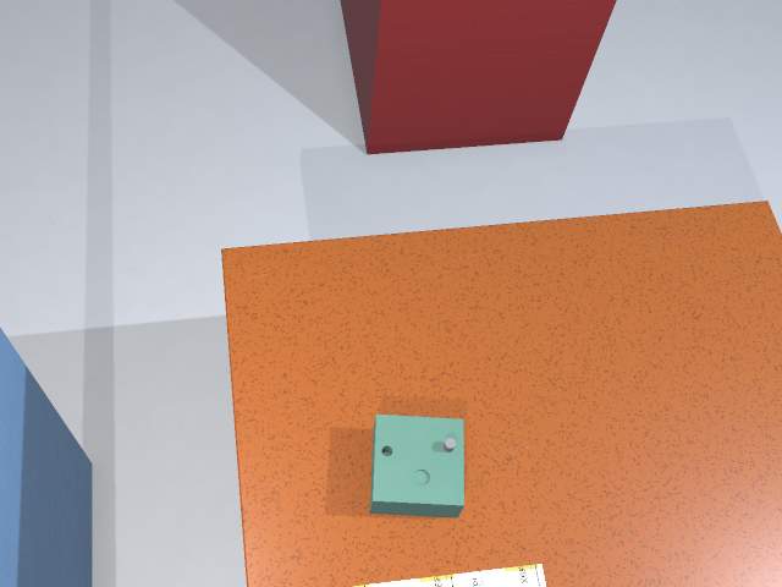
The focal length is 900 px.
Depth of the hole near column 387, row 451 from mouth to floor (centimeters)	2
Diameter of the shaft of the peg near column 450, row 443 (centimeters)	1
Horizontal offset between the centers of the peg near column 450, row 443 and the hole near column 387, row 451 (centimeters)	7
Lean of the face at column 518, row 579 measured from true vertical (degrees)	90
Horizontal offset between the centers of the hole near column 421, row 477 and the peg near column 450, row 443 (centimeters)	5
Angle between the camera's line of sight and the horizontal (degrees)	61
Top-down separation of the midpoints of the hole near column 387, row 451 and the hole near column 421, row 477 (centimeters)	5
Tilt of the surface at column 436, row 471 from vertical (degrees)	89
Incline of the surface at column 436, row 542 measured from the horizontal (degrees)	0
